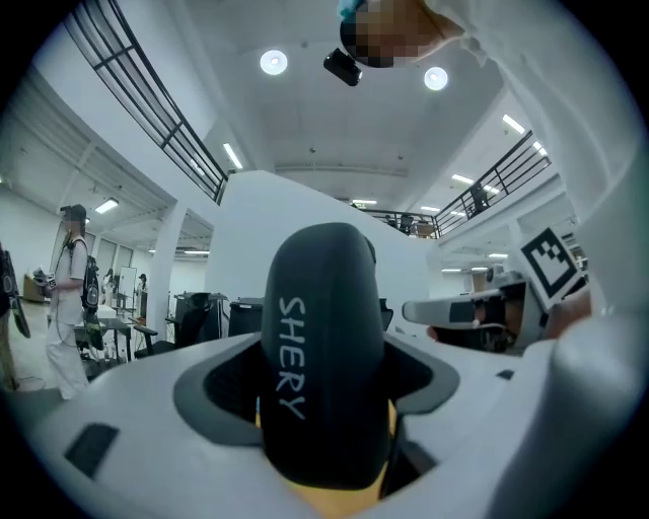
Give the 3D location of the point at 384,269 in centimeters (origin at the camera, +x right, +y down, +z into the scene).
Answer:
(95.3, 15.3, 230.8)

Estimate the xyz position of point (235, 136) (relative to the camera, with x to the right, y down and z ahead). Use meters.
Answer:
(-2.151, -3.004, 2.812)

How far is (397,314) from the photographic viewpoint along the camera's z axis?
2.135 meters

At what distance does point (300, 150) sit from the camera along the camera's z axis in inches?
184.09

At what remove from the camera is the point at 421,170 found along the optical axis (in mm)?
4882

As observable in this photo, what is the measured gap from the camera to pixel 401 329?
4.673 ft

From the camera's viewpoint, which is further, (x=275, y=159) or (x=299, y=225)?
(x=275, y=159)

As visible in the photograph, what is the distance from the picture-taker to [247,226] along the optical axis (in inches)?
94.78

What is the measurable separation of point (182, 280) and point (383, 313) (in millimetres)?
5890

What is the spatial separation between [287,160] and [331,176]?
1.827 metres

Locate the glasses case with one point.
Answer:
[322,356]

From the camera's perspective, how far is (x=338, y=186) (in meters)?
6.277

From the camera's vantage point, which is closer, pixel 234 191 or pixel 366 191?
pixel 234 191

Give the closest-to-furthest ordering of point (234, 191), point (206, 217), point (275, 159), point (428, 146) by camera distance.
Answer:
point (206, 217) < point (234, 191) < point (428, 146) < point (275, 159)

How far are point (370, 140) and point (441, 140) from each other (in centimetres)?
230.6

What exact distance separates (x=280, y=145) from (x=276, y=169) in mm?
1056

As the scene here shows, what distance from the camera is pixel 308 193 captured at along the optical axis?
260.8 cm

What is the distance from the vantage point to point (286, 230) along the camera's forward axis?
2.408 m
